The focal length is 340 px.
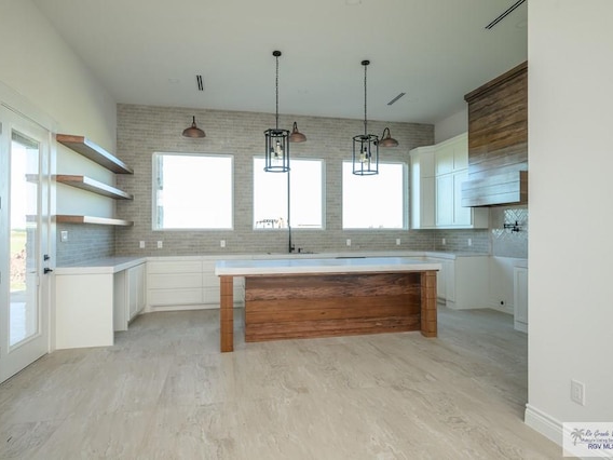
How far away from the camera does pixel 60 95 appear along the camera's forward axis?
142 inches

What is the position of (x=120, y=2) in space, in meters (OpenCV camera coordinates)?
(-1.69, -2.06, 3.05)

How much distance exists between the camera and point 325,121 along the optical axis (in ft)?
20.4

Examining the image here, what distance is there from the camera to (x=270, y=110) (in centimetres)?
584

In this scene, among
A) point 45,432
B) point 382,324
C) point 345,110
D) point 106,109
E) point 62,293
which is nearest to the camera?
point 45,432

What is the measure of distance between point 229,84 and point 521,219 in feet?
14.8

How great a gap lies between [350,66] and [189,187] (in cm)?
322

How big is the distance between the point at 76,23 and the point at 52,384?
3367mm

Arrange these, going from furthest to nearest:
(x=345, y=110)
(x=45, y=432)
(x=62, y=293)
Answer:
(x=345, y=110), (x=62, y=293), (x=45, y=432)

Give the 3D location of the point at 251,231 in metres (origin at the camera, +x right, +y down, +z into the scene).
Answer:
(-0.96, 0.03, 5.93)

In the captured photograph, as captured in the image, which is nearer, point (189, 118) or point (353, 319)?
point (353, 319)

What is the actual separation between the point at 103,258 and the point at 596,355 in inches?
205

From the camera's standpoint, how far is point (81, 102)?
411 cm

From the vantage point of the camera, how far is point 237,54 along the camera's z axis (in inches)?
156

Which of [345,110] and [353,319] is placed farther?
[345,110]

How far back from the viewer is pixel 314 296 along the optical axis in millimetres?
3925

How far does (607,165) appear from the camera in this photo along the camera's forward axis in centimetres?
174

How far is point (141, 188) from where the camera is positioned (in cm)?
552

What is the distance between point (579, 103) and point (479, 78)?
3276mm

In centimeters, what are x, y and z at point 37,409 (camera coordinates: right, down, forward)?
(-184, 123, 228)

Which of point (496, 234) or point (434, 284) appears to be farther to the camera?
point (496, 234)

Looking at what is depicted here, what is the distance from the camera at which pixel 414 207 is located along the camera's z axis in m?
6.47

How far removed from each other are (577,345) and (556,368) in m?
0.22
